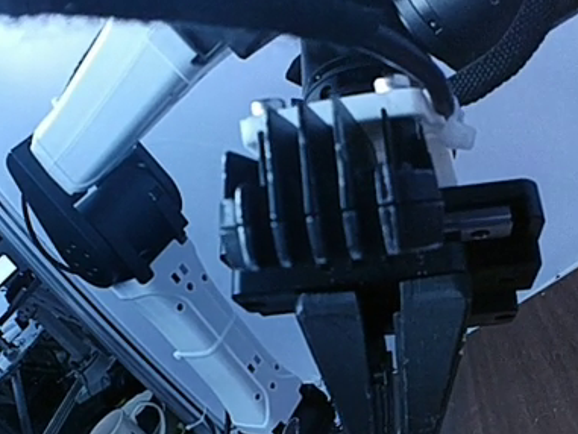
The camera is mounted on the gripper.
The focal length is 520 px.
Which one is more in the foreground, the spot at pixel (18, 361) or the spot at pixel (516, 339)?
A. the spot at pixel (18, 361)
B. the spot at pixel (516, 339)
Answer: B.
Depth of the spot at pixel (38, 425) minus depth of the spot at pixel (358, 301)?
A. 63.5 centimeters
B. 138.3 centimeters
C. 300.9 centimeters
Answer: C.
Quick one: the spot at pixel (398, 173) or the spot at pixel (87, 32), which is farther out from the camera?
A. the spot at pixel (398, 173)
B. the spot at pixel (87, 32)
Answer: B.
depth of the spot at pixel (434, 421)
A. 13.0 centimeters
B. 8.1 centimeters
Answer: A.
Distance of the spot at pixel (516, 339) relative to the spot at pixel (434, 421)?
A. 24.7 centimeters
B. 46.7 centimeters
C. 6.9 centimeters
D. 13.0 centimeters
Answer: B.
What's the 3D distance the spot at pixel (87, 32) to the spot at pixel (358, 301)?
A. 478.8 centimeters
B. 55.7 centimeters
C. 114.2 centimeters
D. 233.8 centimeters
Answer: B.
